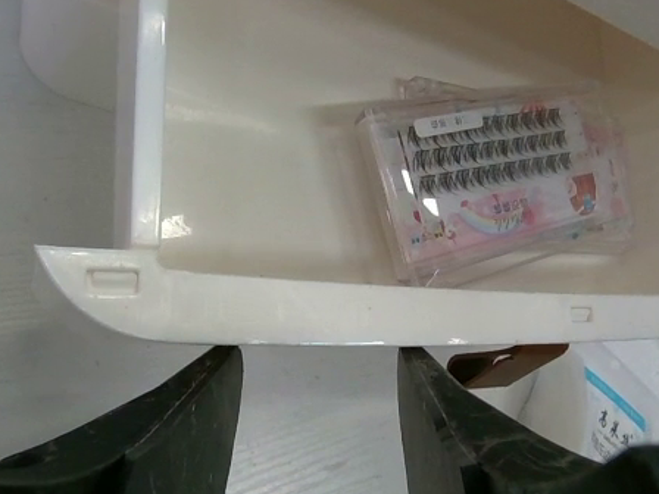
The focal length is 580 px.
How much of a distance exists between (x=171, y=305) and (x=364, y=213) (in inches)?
4.05

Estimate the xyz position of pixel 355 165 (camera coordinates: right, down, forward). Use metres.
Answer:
(0.009, -0.028, 0.202)

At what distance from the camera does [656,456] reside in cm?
3.3

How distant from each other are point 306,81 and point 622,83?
0.527ft

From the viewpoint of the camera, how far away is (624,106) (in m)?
0.269

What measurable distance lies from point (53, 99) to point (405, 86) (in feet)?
0.479

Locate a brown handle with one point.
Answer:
(503,363)

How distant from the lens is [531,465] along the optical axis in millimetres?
71

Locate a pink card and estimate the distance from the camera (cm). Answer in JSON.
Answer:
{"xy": [503, 184], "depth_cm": 22.5}

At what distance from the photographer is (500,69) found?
0.240 m

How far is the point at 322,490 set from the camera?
0.874 feet

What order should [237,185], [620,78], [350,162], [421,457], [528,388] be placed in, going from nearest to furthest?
[421,457] < [237,185] < [350,162] < [620,78] < [528,388]

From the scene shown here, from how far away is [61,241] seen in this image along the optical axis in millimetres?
236

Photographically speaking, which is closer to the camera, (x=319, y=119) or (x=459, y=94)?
(x=319, y=119)

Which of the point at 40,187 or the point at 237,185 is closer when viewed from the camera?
the point at 237,185

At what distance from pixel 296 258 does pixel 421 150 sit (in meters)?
0.062

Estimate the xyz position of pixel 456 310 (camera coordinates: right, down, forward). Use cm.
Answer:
(3.2, 1.6, 14.5)

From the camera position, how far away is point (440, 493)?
8.2 cm

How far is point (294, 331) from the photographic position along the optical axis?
0.398 feet
